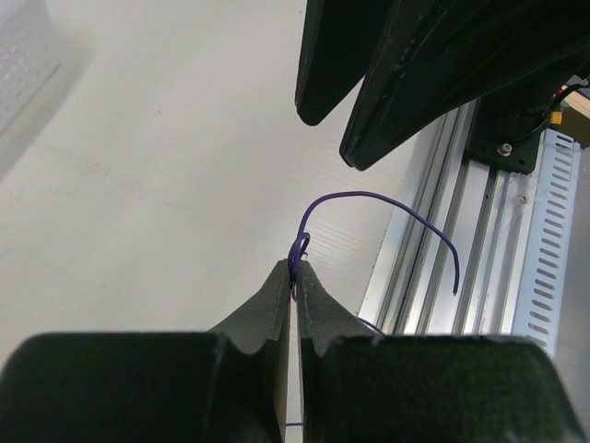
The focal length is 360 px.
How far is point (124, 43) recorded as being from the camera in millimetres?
400

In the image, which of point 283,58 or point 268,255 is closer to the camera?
point 268,255

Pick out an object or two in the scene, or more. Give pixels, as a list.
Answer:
- held cable [359, 193]

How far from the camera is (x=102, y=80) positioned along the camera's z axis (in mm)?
380

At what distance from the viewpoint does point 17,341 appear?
282 mm

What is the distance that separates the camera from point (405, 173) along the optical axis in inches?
14.22

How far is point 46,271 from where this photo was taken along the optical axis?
0.303 m

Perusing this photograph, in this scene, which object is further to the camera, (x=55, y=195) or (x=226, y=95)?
(x=226, y=95)

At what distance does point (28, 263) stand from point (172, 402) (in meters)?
0.352

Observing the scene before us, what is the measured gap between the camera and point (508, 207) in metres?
0.353

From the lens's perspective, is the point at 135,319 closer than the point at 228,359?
No

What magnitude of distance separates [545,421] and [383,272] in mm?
299

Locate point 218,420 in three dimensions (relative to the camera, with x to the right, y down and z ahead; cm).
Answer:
(-0.7, 1.8, 3.3)

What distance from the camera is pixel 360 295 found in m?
0.312

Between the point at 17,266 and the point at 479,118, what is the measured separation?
462 millimetres

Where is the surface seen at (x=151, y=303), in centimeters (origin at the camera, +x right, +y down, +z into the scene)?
(-12.1, 6.3, 29.9)

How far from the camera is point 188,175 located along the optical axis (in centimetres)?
34.4

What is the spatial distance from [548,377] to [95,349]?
0.040 metres
